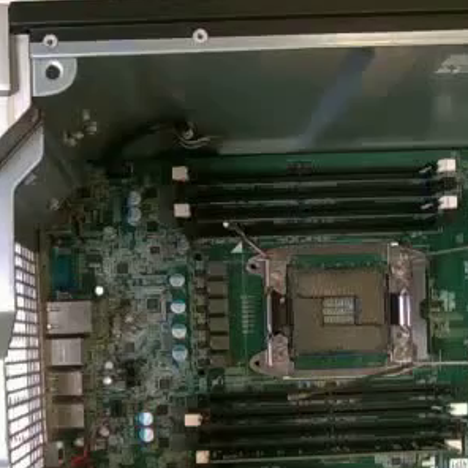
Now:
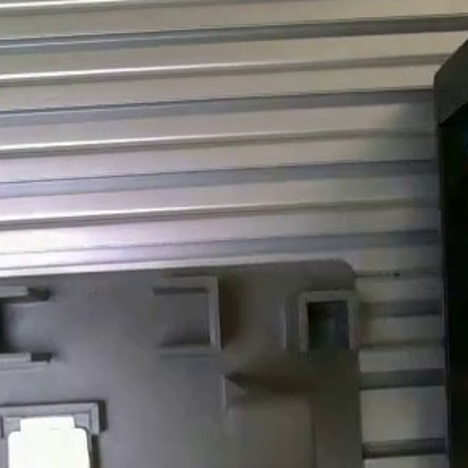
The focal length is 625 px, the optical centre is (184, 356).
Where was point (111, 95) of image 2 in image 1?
out of view
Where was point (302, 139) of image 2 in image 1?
out of view
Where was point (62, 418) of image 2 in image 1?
out of view
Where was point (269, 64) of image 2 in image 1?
out of view
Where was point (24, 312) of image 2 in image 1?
out of view
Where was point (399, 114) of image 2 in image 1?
out of view
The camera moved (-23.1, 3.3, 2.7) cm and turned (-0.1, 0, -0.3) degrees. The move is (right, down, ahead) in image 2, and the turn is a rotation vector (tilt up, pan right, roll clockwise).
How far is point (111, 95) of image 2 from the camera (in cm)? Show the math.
Same point in image 1: out of view, so can't triangulate
Depth by eye ≈ 34.1 cm
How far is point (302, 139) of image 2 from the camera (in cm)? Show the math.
Same point in image 1: out of view, so can't triangulate
Depth by eye ≈ 34.1 cm
